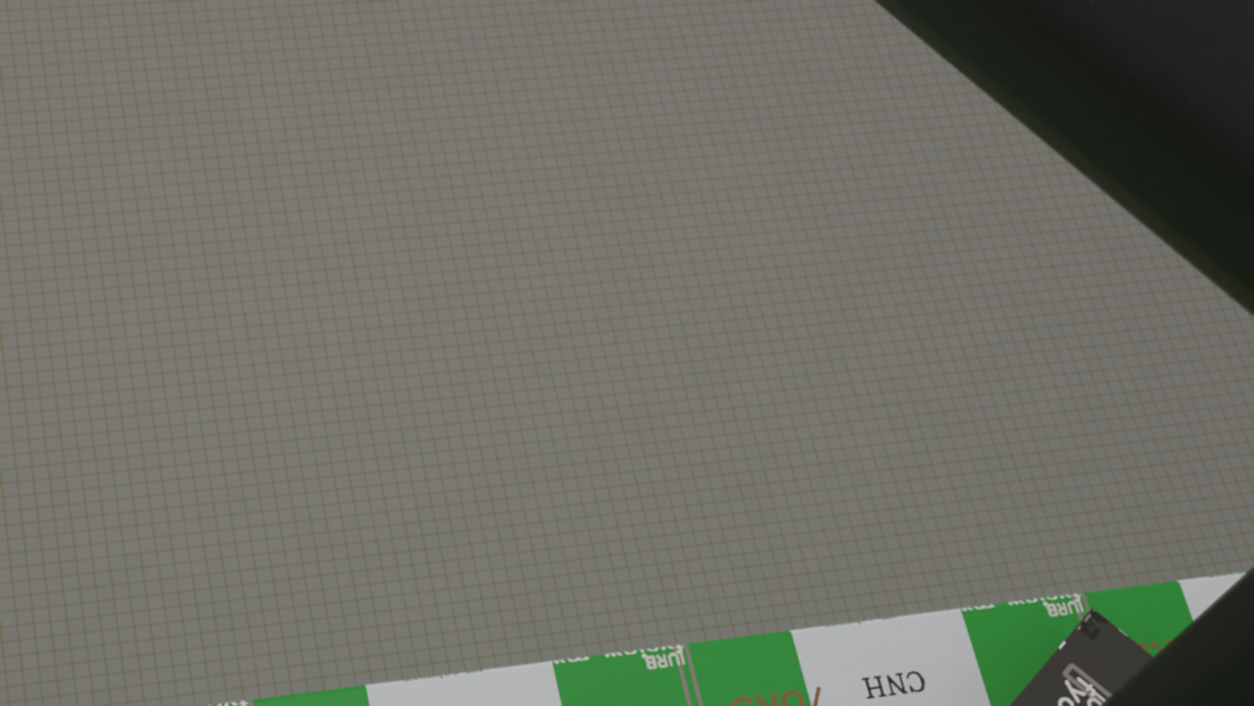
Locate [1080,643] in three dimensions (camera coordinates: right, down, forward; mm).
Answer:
(159, 102, 887)

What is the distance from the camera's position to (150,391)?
6.345ft

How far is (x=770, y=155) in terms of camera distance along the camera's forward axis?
2164mm

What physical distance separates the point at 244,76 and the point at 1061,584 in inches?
30.97

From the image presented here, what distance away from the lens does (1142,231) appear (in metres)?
2.20

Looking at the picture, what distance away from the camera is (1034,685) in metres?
0.88

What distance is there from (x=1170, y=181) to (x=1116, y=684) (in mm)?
658

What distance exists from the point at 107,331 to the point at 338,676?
33.6 cm

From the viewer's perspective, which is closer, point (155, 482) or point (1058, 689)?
point (1058, 689)

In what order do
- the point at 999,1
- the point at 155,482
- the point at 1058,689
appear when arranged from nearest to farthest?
the point at 999,1 < the point at 1058,689 < the point at 155,482

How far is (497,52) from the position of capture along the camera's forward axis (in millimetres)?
2168

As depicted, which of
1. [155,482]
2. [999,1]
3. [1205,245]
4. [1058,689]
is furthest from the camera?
[155,482]

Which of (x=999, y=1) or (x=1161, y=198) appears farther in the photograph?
(x=999, y=1)

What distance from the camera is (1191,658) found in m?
0.26

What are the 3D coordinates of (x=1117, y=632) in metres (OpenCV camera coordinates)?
(0.173, 0.098, 0.892)

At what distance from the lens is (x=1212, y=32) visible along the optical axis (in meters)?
0.24

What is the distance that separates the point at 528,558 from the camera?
6.296 feet

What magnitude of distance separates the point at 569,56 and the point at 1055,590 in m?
0.62

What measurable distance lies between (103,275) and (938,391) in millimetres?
676

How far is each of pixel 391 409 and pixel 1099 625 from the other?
1.13 metres

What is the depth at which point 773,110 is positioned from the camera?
219.1cm

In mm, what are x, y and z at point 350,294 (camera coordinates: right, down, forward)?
(-220, -47, 2013)
